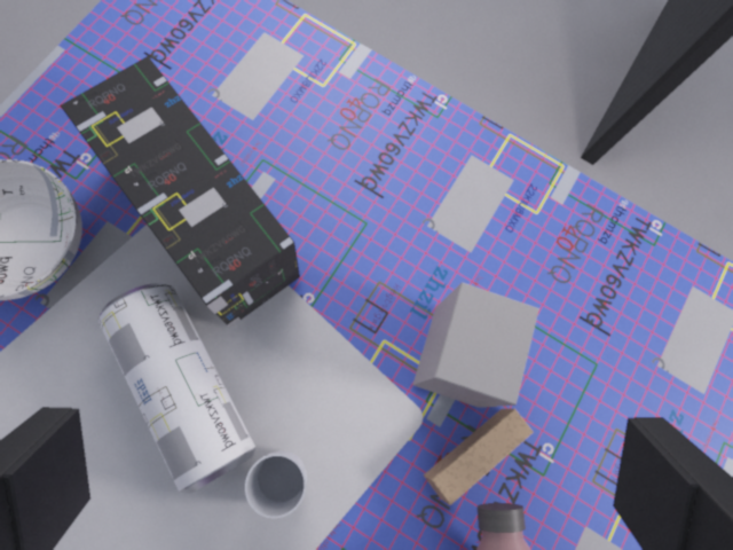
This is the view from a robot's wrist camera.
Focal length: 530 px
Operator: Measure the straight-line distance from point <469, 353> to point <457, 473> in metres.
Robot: 0.090
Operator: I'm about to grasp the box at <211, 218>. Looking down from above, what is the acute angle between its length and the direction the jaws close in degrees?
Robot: 51
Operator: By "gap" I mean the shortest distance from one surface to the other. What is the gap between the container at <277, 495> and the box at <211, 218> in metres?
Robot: 0.095
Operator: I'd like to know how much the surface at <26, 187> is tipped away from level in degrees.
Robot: 45
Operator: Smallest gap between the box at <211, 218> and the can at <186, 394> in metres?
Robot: 0.014
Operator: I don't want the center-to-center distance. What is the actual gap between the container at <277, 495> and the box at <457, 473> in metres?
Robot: 0.083
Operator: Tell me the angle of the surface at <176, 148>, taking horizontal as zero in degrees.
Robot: 0
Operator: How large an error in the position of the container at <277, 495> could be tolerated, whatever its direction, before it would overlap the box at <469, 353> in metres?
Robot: 0.096
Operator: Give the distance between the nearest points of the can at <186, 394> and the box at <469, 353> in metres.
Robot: 0.119
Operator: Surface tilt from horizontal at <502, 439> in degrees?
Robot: 0
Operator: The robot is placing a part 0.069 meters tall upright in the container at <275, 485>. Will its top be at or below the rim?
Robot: no
